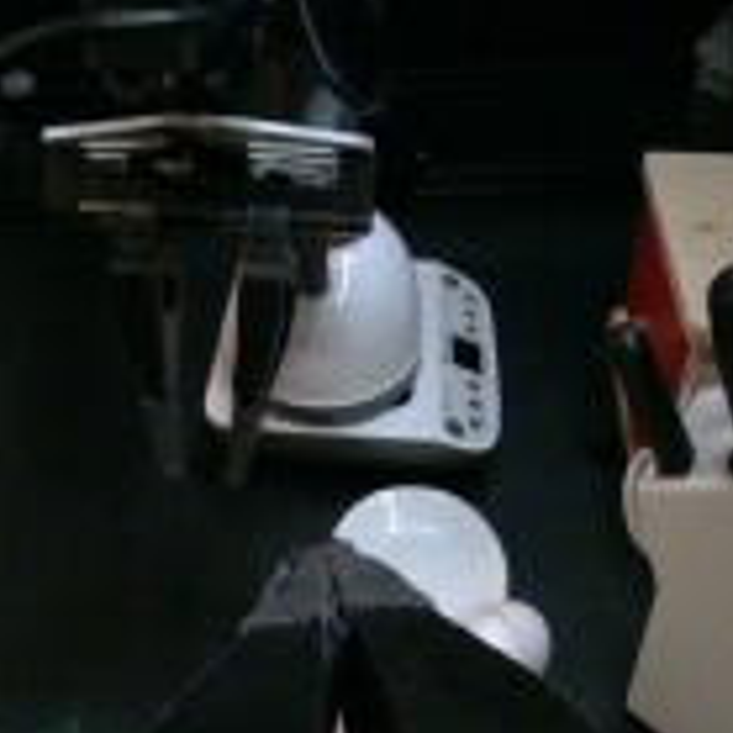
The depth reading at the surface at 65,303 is 643 millimeters.
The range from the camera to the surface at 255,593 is 451 millimeters.
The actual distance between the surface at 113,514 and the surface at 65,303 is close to 202 millimeters.
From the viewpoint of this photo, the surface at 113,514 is 491 millimeters away.
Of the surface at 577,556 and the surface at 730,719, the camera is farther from the surface at 577,556.
